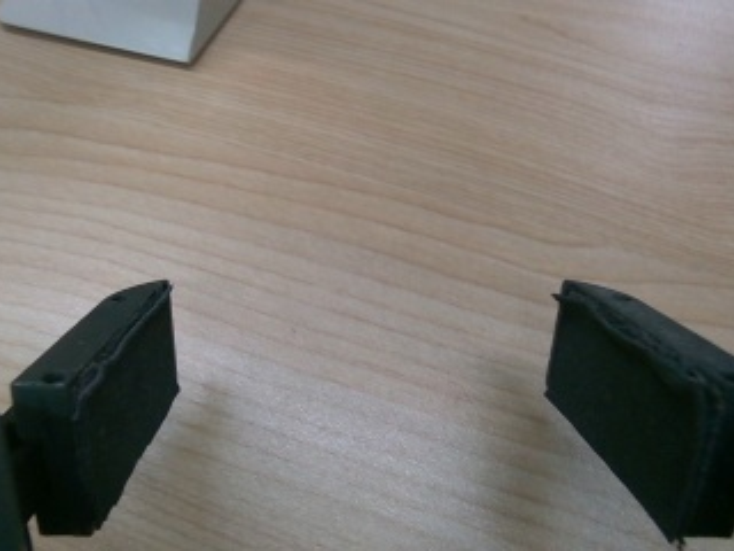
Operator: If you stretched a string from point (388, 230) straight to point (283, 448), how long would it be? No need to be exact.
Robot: 6 centimetres
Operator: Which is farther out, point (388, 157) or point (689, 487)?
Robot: point (388, 157)
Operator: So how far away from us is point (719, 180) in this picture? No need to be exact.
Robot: 15 centimetres
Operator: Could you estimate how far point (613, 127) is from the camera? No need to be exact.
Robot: 16 centimetres
